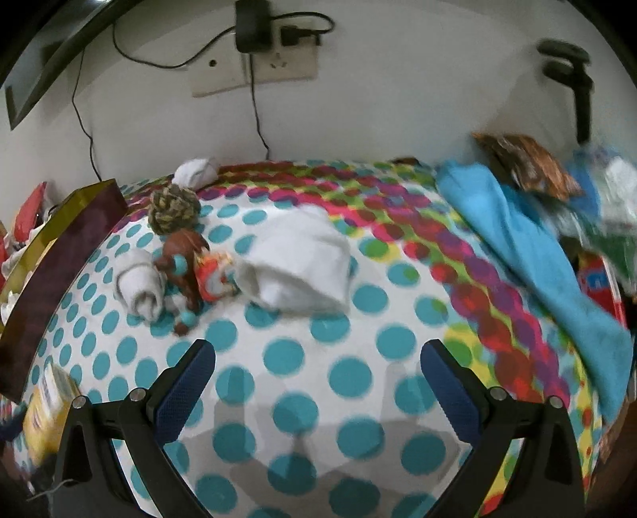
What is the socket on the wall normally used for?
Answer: It supplies electricity to devices that are plugged in.
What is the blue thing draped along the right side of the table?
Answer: a blue cloth
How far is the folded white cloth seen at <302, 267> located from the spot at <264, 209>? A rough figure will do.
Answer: 131 mm
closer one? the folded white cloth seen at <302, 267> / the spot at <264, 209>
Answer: the folded white cloth seen at <302, 267>
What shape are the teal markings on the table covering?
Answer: round dots
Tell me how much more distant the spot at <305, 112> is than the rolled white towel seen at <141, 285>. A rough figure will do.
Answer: 131 mm
